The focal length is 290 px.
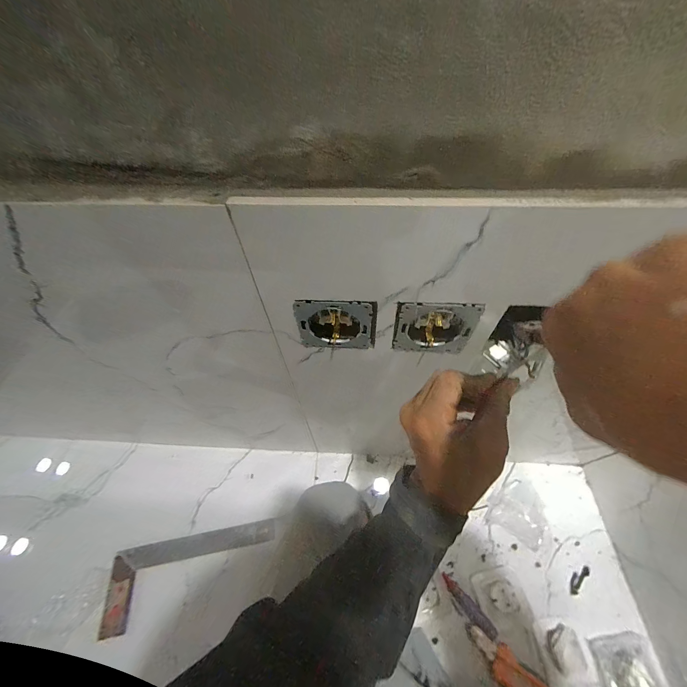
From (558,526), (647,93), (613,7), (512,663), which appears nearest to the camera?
(613,7)

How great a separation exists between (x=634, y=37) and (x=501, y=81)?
0.053 metres

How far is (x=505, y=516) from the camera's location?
1.965ft

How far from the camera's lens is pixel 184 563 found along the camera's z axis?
57.7cm

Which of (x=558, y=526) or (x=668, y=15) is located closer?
(x=668, y=15)

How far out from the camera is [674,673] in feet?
1.517

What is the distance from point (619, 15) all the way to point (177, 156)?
0.227m

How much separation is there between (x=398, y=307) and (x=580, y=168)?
0.144m

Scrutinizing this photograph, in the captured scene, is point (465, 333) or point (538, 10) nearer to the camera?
point (538, 10)

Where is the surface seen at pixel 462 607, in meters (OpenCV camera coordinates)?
(0.209, 0.462, 0.515)

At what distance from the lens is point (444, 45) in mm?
138

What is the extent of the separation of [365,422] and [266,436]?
0.726 ft

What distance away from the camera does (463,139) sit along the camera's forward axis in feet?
0.538

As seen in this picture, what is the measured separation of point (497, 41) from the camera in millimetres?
132

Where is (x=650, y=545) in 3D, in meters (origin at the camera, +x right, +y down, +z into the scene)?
(0.551, 0.363, 0.528)

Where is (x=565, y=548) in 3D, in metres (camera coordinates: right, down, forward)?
(0.429, 0.395, 0.568)

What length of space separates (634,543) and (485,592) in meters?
0.296

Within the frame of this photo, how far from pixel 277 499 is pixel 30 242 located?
59.2 centimetres

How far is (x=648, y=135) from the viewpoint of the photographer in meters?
0.159

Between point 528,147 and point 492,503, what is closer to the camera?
point 528,147

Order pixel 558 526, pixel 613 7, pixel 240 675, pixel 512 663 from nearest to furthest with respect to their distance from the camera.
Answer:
pixel 613 7 < pixel 240 675 < pixel 512 663 < pixel 558 526

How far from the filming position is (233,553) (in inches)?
22.95

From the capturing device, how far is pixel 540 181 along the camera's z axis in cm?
17.9
